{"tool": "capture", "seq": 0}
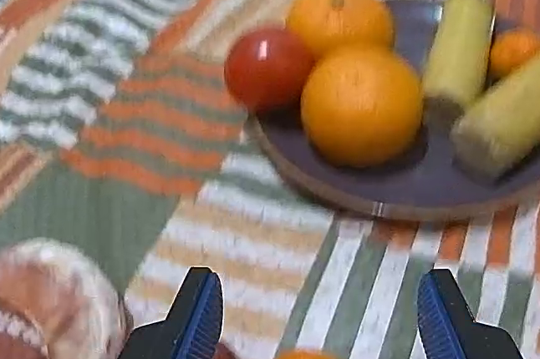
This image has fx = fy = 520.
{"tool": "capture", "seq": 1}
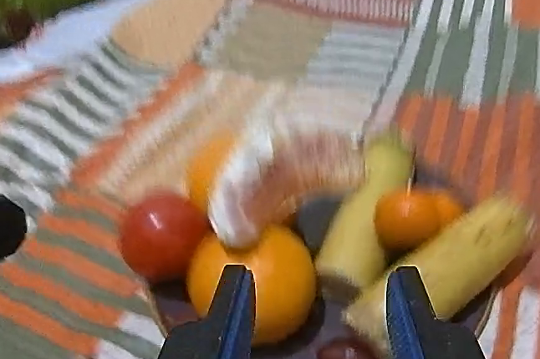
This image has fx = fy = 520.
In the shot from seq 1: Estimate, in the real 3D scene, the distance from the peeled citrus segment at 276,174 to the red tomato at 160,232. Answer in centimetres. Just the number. 6.8
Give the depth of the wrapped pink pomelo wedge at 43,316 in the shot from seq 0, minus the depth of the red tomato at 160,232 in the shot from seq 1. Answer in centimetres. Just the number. -4.1
